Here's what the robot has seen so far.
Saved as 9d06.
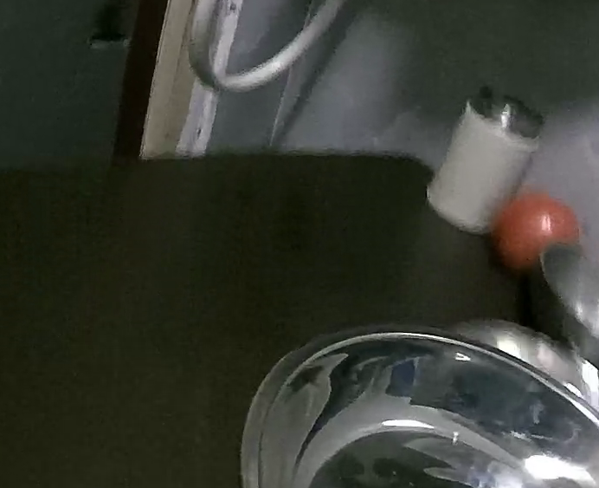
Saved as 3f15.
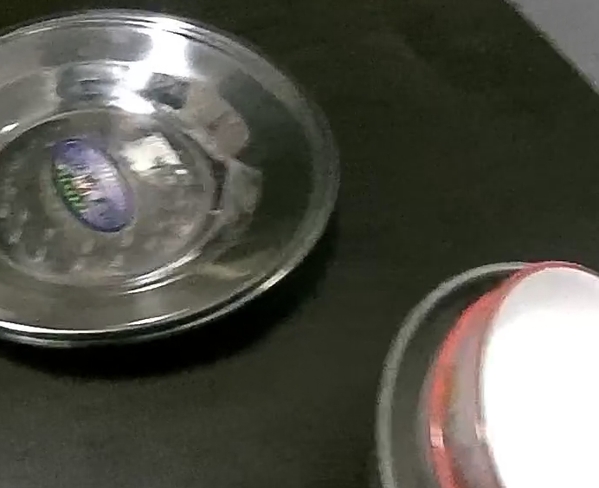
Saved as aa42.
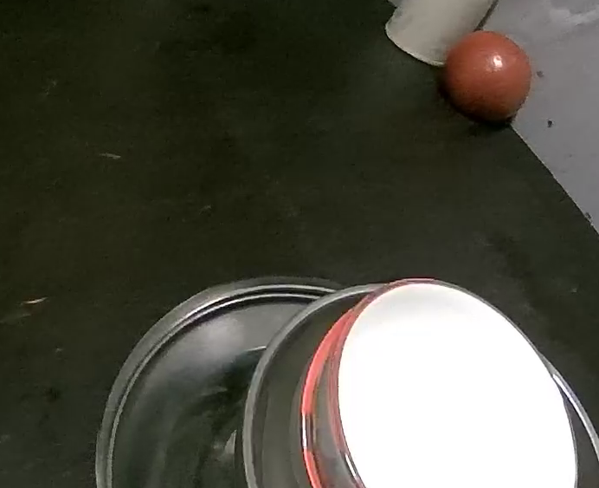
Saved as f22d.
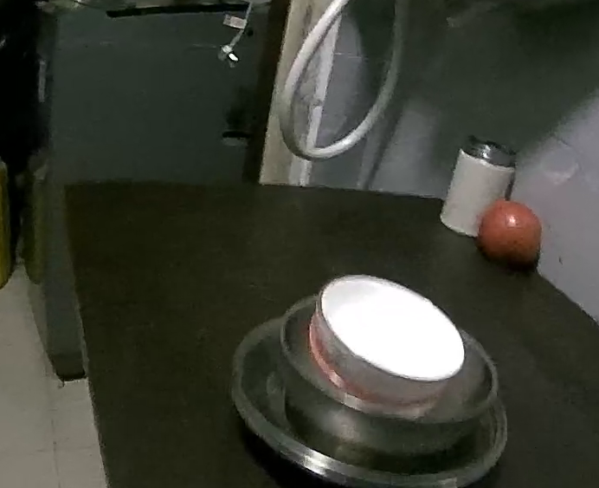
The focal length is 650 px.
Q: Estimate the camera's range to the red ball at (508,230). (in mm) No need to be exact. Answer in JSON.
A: {"estimate_mm": 666}
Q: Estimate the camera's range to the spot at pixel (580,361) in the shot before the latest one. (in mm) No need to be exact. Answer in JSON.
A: {"estimate_mm": 345}
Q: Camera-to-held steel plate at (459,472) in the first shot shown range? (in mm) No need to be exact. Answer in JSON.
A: {"estimate_mm": 208}
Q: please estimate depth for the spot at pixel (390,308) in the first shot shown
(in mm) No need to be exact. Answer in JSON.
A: {"estimate_mm": 411}
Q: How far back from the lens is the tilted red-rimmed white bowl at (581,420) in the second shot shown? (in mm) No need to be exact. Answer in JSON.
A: {"estimate_mm": 150}
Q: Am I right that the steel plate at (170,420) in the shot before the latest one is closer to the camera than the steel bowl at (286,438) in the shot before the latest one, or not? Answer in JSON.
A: {"estimate": false}
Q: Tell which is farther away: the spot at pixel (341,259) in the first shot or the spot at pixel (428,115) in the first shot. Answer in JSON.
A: {"estimate": "spot at pixel (428,115) in the first shot"}
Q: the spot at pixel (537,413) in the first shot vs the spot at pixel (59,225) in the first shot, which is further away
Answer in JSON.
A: {"estimate": "spot at pixel (59,225) in the first shot"}
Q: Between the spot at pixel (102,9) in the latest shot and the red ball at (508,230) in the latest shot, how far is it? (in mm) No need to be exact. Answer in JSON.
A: {"estimate_mm": 896}
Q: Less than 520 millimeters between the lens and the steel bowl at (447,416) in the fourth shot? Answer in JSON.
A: {"estimate": true}
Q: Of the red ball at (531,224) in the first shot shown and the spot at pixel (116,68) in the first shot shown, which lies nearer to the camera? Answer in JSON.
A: {"estimate": "red ball at (531,224) in the first shot shown"}
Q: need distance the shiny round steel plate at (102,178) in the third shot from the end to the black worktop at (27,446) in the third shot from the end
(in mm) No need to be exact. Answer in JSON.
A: {"estimate_mm": 103}
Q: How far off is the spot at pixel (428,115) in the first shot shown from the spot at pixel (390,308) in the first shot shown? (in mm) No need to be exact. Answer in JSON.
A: {"estimate_mm": 282}
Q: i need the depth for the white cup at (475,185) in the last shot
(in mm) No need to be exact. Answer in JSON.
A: {"estimate_mm": 725}
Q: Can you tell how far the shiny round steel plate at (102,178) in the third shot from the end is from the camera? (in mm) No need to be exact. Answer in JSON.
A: {"estimate_mm": 233}
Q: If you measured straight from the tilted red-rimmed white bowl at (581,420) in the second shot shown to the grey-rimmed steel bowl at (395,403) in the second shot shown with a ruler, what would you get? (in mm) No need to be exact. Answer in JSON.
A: {"estimate_mm": 50}
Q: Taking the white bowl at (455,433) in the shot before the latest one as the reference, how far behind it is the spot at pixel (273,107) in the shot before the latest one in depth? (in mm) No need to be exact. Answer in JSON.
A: {"estimate_mm": 236}
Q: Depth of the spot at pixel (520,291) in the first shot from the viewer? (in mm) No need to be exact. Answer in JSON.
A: {"estimate_mm": 480}
